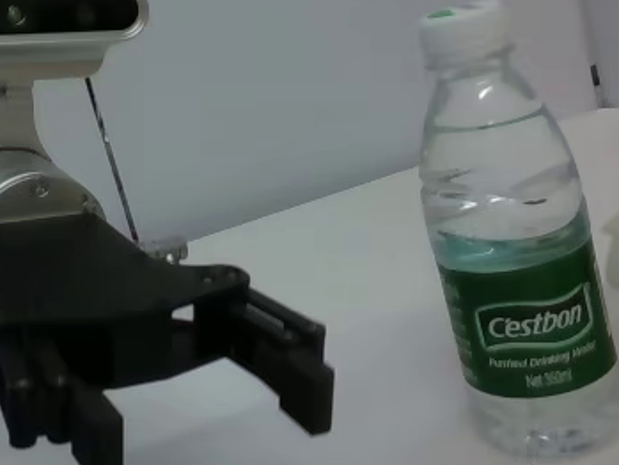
range to the bottle at (504, 203): 40.0 centimeters
the bottle at (504, 203) overall length: 17.9 centimeters
